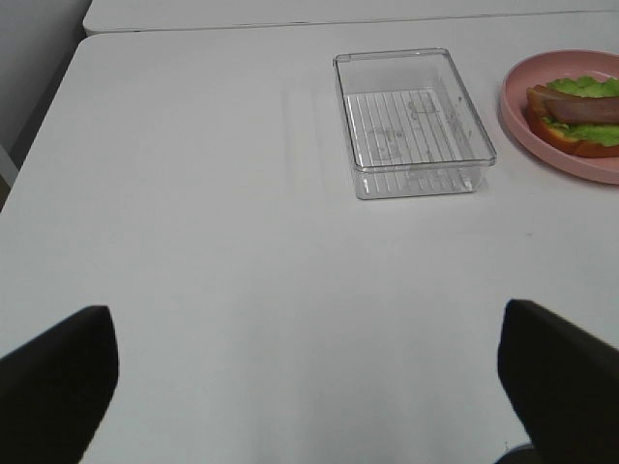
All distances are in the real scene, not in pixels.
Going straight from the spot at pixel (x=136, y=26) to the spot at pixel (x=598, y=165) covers 61.3 cm.
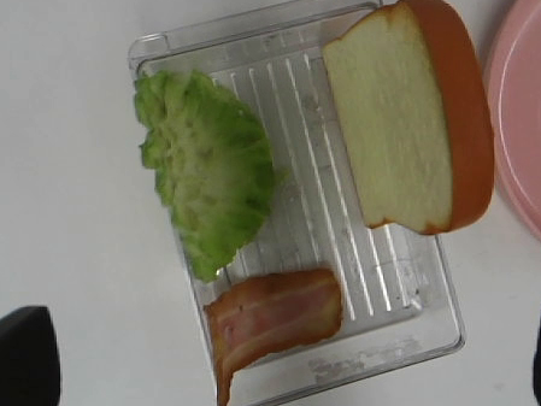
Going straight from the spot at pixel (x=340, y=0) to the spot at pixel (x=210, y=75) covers 8.9 cm.
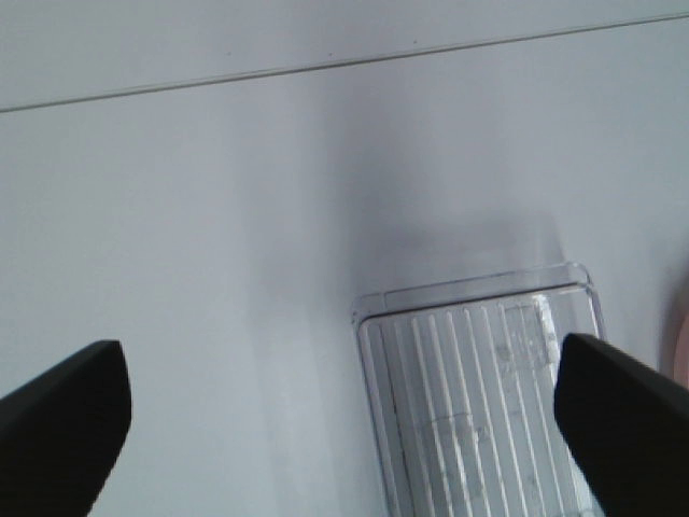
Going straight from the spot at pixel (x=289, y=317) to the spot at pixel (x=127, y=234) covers 11.5 cm.
